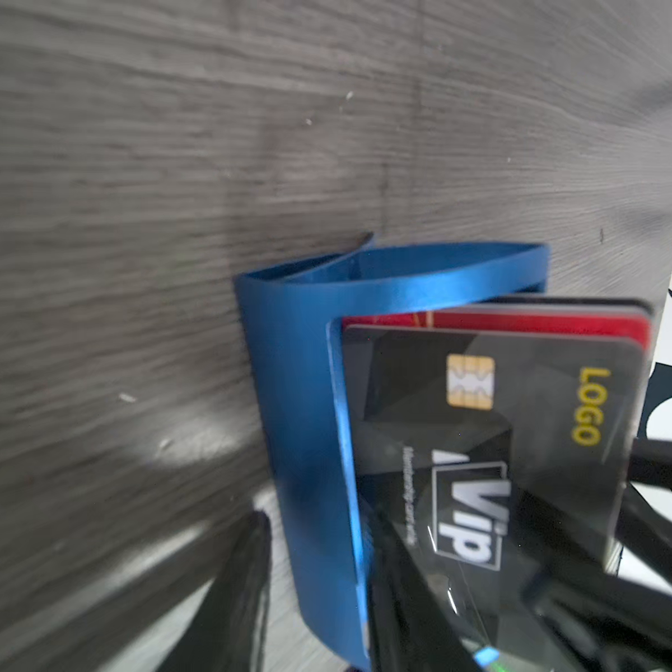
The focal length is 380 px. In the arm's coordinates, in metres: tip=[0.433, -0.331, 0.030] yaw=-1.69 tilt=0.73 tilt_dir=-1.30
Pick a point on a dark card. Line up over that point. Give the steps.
Dark card: pixel (490, 443)
Spot straight below the gripper: (307, 541)
Offset right in the image: about 0.021 m
Offset up in the image: about 0.031 m
Image right, in the arm's axes = (cos(yaw), sin(yaw)) = (cos(-1.69), sin(-1.69)) = (-0.119, -0.993)
Image up, in the arm's axes = (-sin(yaw), cos(yaw)) = (0.993, -0.119)
Move = offset right * image right + offset up * image up = 0.021 * (-0.119, -0.993) + 0.031 * (0.993, -0.119) = (0.028, -0.025) m
Target = tip + move = (0.433, -0.331) + (0.028, -0.025) = (0.461, -0.356) m
Distance to move = sqrt(0.028^2 + (-0.025)^2) = 0.038 m
Already lined up (within 0.02 m)? 0.038 >= 0.02, so no
